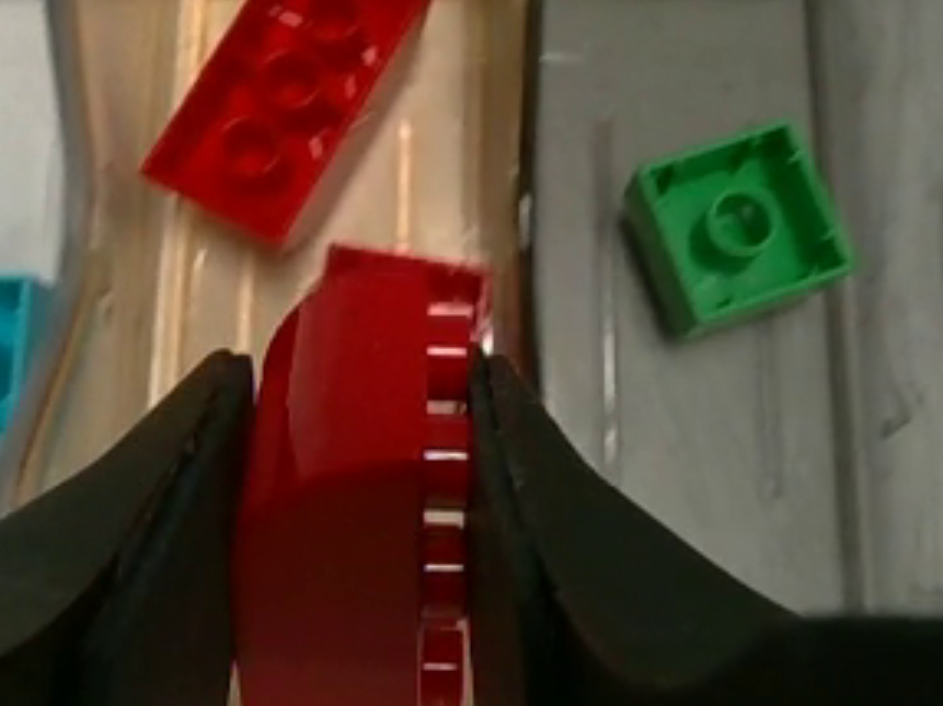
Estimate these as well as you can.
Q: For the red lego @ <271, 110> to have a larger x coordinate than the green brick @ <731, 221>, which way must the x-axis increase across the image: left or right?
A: Left.
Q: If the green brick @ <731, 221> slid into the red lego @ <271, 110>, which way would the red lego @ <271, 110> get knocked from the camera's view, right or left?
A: Left.
